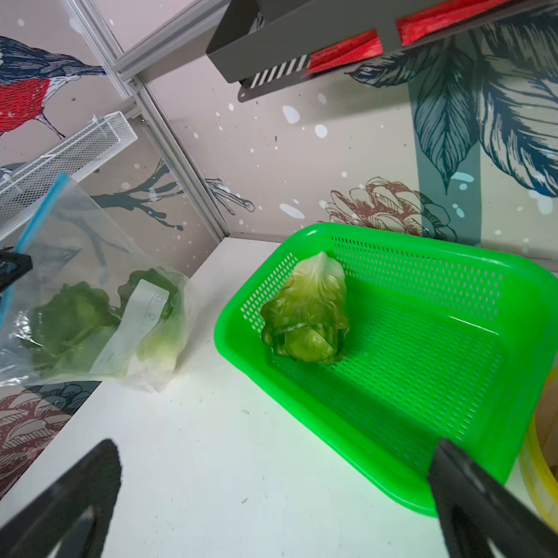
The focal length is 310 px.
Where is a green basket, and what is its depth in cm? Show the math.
Position in the image: (461, 315)
Opposite edges: (292, 235), (524, 431)
Size in pixels = √((524 − 292)² + (431 − 235)²) = 304 px
Real size ≈ 38.3 cm
Distance from the camera = focal length × real size / size in pixels = 310 × 38.3 / 304 = 39.1 cm
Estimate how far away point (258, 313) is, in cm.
52.1
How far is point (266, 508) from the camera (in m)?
0.371
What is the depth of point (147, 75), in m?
0.664
